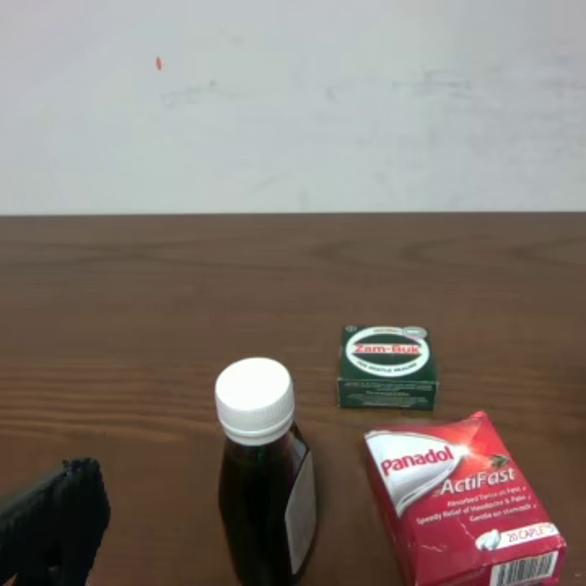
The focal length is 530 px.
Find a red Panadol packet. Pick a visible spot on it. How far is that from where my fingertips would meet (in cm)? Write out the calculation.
Where the fingertips would meet: pixel (339, 481), depth ≈ 9.5 cm
Red Panadol packet: pixel (476, 537), depth ≈ 22.7 cm
Ahead = object depth - fingertip depth = 22.7 - 9.5 = 13.2 cm
Right of the fingertips ≈ 5.8 cm
Down from the fingertips ≈ 7.1 cm
Distance = √(ahead² + right² + down²) = √(13.2² + 5.8² + 7.1²) = 16.1 cm
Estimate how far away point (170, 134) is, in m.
0.580
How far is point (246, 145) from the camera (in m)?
0.584
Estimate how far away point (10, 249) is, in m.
0.558
